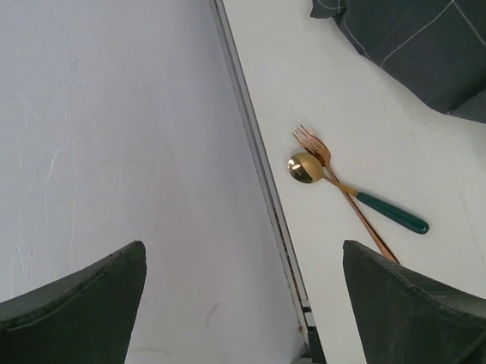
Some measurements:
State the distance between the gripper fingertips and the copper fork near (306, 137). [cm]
Approximately 32.8 cm
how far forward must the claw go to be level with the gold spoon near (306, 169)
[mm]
Approximately 226 mm
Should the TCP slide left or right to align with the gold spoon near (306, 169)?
Right
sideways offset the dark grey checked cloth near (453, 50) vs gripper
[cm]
Right by 19.2 cm
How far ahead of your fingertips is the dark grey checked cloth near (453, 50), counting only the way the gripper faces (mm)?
Approximately 223 mm
